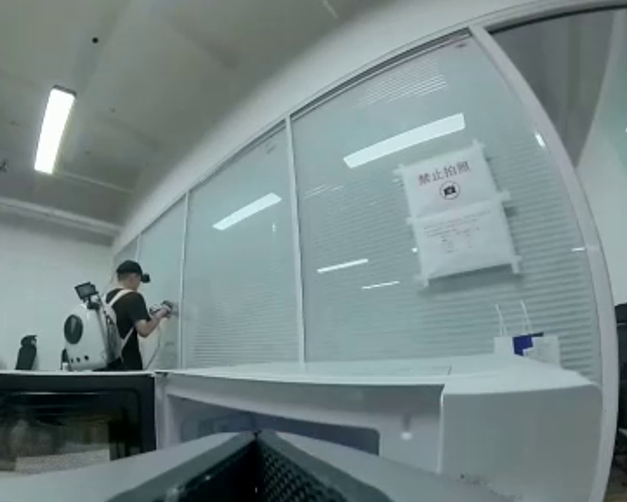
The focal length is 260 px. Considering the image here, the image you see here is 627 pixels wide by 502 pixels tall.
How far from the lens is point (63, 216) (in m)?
2.346

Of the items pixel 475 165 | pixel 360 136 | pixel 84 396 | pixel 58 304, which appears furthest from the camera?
pixel 58 304

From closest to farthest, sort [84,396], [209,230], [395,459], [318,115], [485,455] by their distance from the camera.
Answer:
1. [485,455]
2. [395,459]
3. [84,396]
4. [318,115]
5. [209,230]

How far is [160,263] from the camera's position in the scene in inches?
80.29

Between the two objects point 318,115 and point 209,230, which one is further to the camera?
point 209,230

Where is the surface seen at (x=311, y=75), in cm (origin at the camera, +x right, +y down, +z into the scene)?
(2.3, -107.2, 153.0)

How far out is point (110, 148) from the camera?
263.7cm

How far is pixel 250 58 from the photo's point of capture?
2038mm

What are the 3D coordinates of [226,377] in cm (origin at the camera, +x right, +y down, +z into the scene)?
(-7.8, 11.7, 21.5)

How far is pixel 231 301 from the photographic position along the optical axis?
1399 millimetres

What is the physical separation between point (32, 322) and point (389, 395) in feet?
12.505

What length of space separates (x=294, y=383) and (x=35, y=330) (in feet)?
12.244

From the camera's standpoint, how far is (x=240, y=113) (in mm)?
1865

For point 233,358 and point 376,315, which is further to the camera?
point 233,358

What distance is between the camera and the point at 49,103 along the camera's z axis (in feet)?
4.199

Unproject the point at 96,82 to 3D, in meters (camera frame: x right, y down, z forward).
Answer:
(-1.990, -1.789, 1.906)

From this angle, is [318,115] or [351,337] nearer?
[351,337]

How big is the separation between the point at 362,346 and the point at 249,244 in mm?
829

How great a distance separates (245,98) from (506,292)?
202.5cm

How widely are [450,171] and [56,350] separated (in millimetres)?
3979

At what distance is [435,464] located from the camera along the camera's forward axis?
0.121 meters

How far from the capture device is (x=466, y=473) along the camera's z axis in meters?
0.094

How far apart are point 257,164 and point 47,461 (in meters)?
1.628
